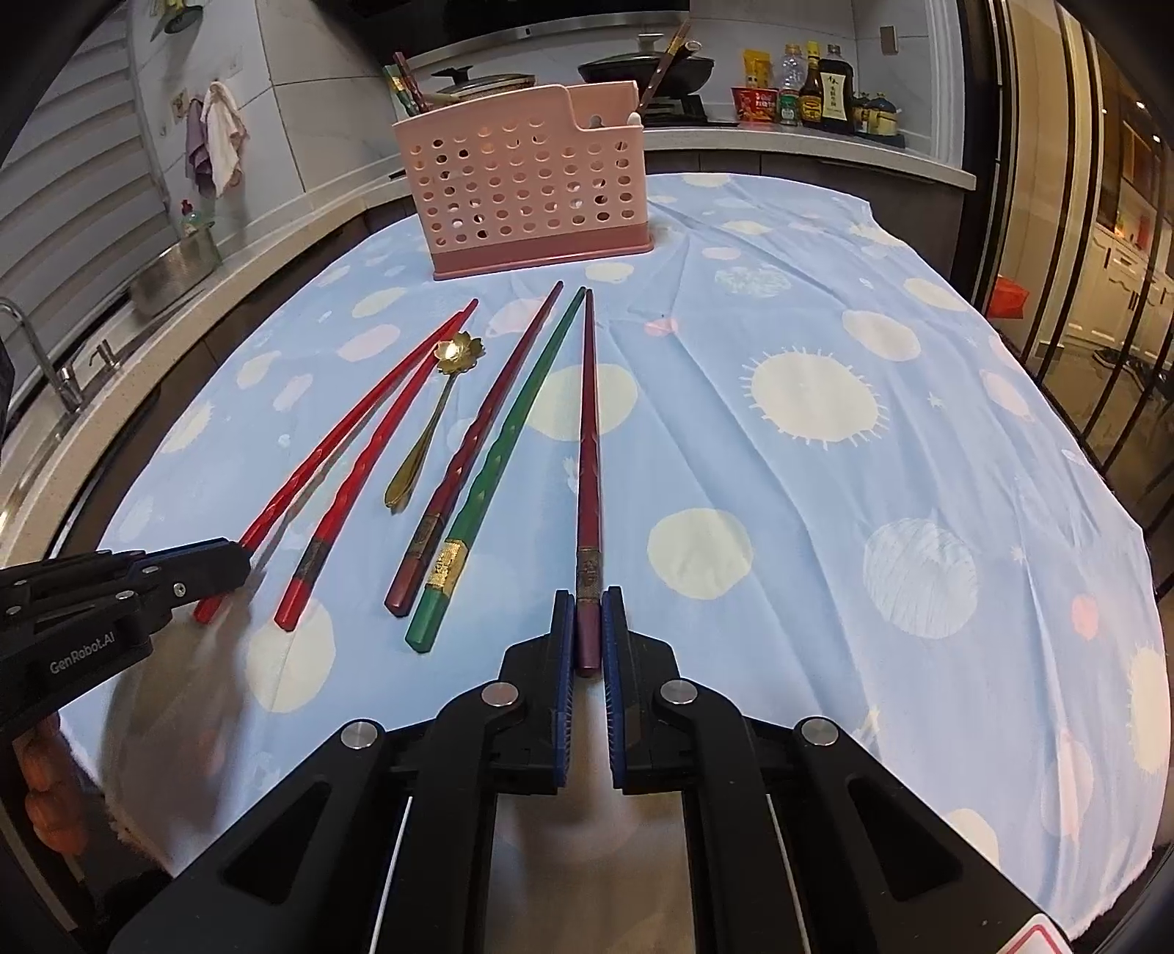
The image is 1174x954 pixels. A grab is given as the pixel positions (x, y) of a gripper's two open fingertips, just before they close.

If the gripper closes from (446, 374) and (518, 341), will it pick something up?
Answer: No

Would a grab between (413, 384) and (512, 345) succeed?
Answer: No

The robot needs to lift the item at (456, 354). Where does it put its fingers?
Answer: [[424, 371], [495, 338]]

